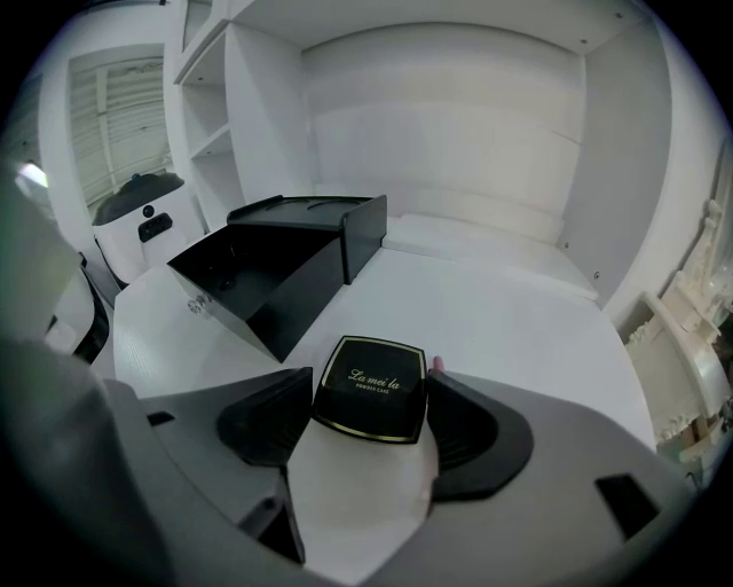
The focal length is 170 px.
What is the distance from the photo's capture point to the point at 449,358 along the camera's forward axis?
0.418 feet

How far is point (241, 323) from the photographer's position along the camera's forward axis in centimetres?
9.6

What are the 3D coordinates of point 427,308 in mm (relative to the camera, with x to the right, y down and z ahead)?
(62, 20, 171)

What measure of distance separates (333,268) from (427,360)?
120mm

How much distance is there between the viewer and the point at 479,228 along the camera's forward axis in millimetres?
328

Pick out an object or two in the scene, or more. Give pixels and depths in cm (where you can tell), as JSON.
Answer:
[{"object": "makeup compact", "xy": [370, 388]}, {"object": "black box", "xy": [258, 268], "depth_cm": 22.7}]

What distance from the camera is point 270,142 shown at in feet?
0.94

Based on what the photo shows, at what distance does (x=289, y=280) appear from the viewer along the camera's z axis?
0.12m

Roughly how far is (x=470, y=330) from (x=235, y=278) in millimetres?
299

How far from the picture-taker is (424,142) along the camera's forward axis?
0.985 feet

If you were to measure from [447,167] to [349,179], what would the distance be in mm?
246

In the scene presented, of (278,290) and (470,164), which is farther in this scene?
(470,164)

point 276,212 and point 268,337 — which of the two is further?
point 276,212

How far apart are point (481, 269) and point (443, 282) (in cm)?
7.8

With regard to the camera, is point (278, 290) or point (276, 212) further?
point (276, 212)

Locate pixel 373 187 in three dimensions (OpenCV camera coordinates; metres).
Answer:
(0.017, -0.262, 0.404)

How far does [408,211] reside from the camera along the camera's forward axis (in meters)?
0.40

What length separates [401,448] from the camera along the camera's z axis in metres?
0.08
